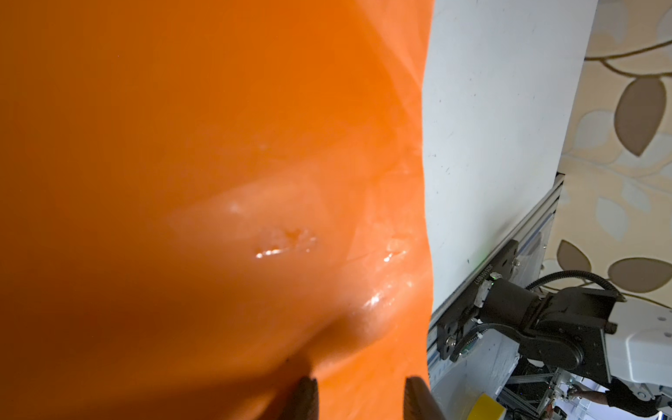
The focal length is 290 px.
**Question:** Is the surface at 610,114 at less than 20 cm from the camera?
**Answer:** no

**Question:** Which is at a greater distance from the camera, the surface at 328,369 or the surface at 537,152? Answer in a sentence.
**Answer:** I'd go with the surface at 537,152.

**Question:** How far do you reckon the surface at 328,369 is from the surface at 637,46? Answer in a sentence.
**Answer:** That's roughly 59.5 cm.

**Question:** Tell me the distance from the camera to the surface at 538,320. Answer in a sentence.
**Answer:** That's 30.8 cm.

**Question:** depth of the surface at 375,373
Tell me briefly.
**Answer:** 12.7 cm.

